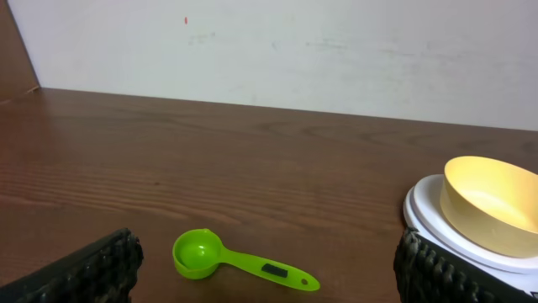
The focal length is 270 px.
### Is a leftward sweep from the image centre the one that risks meeting the bowl at 493,202?
A) no
B) yes
A

### Swinging the camera right or left: which one points it more away from the bowl at 493,202?
A) right
B) left
B

